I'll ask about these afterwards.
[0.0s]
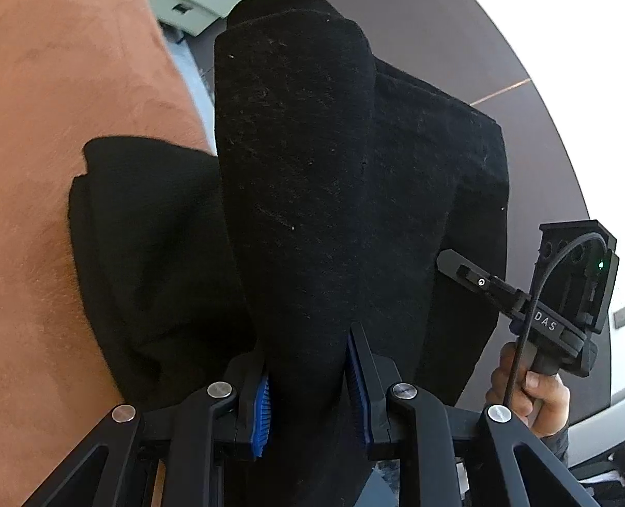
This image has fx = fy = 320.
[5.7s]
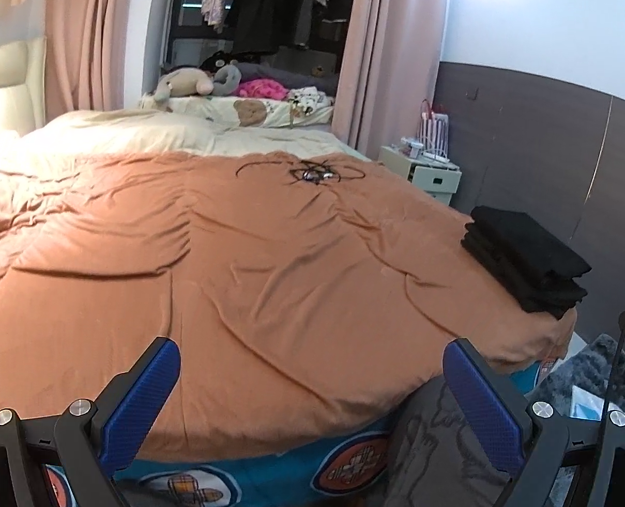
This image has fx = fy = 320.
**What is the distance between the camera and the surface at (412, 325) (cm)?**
45.0 centimetres or so.

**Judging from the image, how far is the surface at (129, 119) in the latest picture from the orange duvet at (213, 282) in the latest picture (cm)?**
It comes to 110.5 centimetres.

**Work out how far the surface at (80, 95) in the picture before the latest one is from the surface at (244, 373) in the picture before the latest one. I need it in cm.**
Around 24.9 centimetres, point to point.

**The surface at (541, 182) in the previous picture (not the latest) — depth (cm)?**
It's roughly 80.3 centimetres from the lens.

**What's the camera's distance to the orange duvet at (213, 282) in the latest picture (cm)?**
About 46.4 centimetres from the camera.

